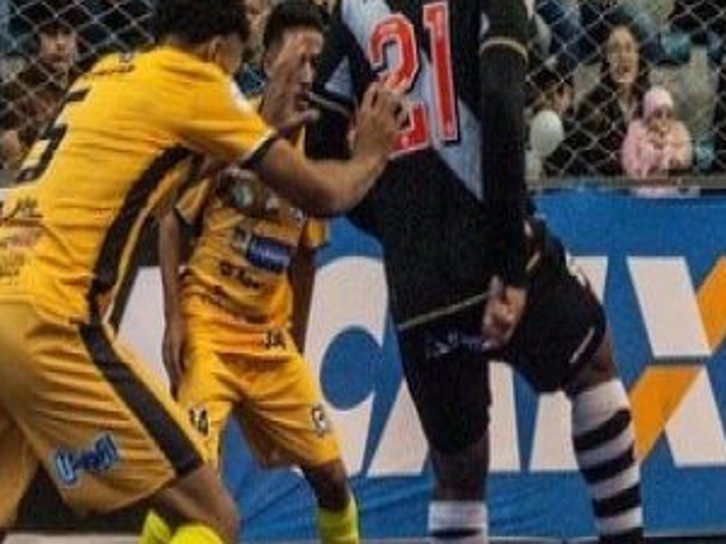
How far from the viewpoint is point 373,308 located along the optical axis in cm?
1528

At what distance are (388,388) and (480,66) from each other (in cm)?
644

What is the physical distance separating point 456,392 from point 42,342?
1214 mm

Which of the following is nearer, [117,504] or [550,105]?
[117,504]

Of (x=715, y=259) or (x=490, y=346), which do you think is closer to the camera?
(x=490, y=346)

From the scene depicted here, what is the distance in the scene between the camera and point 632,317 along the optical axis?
51.3ft

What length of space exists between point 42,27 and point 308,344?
1.94 metres

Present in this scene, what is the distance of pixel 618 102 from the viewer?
16.7 m

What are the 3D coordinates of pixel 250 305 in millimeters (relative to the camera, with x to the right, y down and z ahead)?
(-394, 119, 11981)

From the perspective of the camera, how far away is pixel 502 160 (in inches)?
349

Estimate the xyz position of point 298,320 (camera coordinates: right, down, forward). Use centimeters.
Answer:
(-23, 17, 1214)

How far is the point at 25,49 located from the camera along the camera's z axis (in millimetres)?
15745

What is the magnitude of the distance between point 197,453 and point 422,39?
1.29 meters

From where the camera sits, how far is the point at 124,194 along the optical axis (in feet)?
28.8

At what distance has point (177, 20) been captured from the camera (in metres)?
8.83

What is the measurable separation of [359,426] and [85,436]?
665cm

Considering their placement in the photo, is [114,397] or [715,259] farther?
[715,259]

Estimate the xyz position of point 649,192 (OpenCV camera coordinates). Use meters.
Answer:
(1.32, -0.37, 15.76)

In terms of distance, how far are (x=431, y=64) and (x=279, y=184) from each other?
68 cm

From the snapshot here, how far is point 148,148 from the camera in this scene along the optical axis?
877cm

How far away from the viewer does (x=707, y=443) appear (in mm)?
15832
